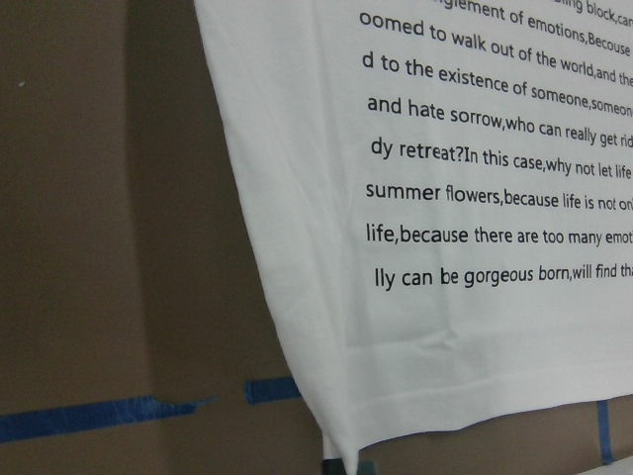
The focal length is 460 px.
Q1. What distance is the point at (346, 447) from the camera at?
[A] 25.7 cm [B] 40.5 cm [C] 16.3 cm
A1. C

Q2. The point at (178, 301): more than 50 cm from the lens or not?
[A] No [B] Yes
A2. A

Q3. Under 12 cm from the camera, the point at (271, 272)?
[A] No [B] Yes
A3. A

